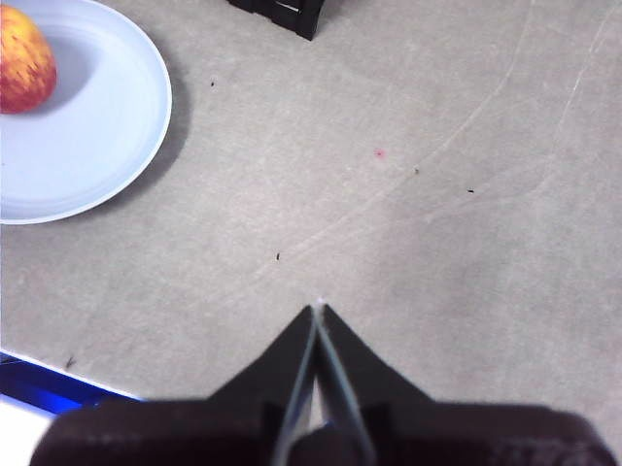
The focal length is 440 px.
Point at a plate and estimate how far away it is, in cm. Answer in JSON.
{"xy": [86, 146], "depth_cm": 35.1}
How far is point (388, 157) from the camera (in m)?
0.396
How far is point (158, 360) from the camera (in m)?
0.317
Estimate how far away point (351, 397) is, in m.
0.080
